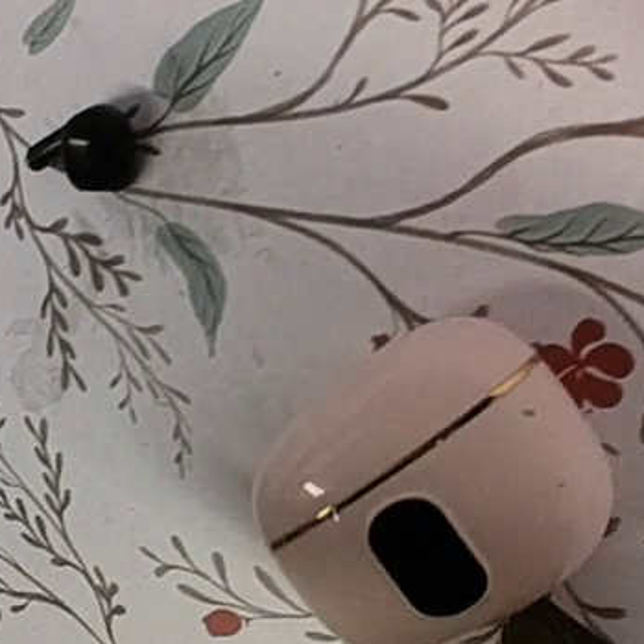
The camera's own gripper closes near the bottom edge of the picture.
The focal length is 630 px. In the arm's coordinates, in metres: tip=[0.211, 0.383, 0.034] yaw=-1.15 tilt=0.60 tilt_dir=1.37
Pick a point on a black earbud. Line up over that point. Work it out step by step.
Black earbud: pixel (96, 150)
Spot straight below the gripper: (312, 575)
Error right in the image ≈ -0.038 m
Error up in the image ≈ 0.083 m
Image right, in the arm's axes = (cos(yaw), sin(yaw)) = (cos(-1.15), sin(-1.15)) = (0.408, -0.913)
Image up, in the arm's axes = (-sin(yaw), cos(yaw)) = (0.913, 0.408)
Move = error right × image right + error up × image up = -0.038 × (0.408, -0.913) + 0.083 × (0.913, 0.408) = (0.060, 0.069) m
Goal = tip + move = (0.211, 0.383) + (0.060, 0.069) = (0.271, 0.452) m
Distance to move = √(0.060² + 0.069²) = 0.091 m
Lined up to begin with (within 0.02 m)? 0.091 ≥ 0.02, so no
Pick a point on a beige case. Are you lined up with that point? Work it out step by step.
Beige case: pixel (519, 480)
Spot straight below the gripper: (312, 575)
Error right in the image ≈ 0.039 m
Error up in the image ≈ 0.033 m
Image right, in the arm's axes = (cos(yaw), sin(yaw)) = (cos(-1.15), sin(-1.15)) = (0.408, -0.913)
Image up, in the arm's axes = (-sin(yaw), cos(yaw)) = (0.913, 0.408)
Move = error right × image right + error up × image up = 0.039 × (0.408, -0.913) + 0.033 × (0.913, 0.408) = (0.046, -0.022) m
Goal = tip + move = (0.211, 0.383) + (0.046, -0.022) = (0.257, 0.361) m
Distance to move = √(0.046² + (-0.022)²) = 0.051 m
Lined up (within 0.02 m)? 0.051 ≥ 0.02, so no
